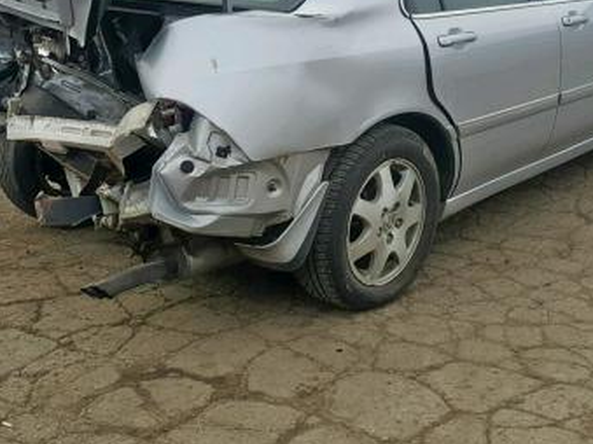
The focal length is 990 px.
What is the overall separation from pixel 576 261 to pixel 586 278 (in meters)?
0.19

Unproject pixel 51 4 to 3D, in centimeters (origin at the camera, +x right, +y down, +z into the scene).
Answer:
(-81, -72, 322)

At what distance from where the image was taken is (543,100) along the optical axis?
4.43m

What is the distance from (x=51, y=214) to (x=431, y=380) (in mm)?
1415

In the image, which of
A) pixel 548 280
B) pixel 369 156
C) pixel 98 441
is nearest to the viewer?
pixel 98 441

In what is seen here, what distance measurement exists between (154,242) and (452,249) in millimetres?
1590

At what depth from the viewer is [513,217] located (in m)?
4.90

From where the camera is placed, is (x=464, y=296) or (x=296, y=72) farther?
(x=464, y=296)

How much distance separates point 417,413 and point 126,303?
4.30 ft

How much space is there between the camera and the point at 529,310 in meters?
3.87

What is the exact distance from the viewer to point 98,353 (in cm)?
349

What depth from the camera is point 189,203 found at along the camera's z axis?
317cm

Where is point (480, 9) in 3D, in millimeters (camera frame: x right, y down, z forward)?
(764, -882, 4058)

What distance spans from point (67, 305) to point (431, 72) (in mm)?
1656

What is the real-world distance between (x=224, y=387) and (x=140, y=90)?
1042mm

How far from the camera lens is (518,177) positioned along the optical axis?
4568 mm

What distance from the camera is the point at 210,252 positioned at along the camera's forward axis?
135 inches

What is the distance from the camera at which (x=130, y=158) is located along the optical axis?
3.33 metres

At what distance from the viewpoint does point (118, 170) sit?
3373 mm

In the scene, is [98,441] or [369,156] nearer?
[98,441]

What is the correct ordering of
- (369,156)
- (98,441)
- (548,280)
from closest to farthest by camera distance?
(98,441), (369,156), (548,280)

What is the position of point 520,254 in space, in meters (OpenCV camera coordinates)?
(1.00, 0.14, 4.44)

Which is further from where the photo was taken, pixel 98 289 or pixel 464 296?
pixel 464 296
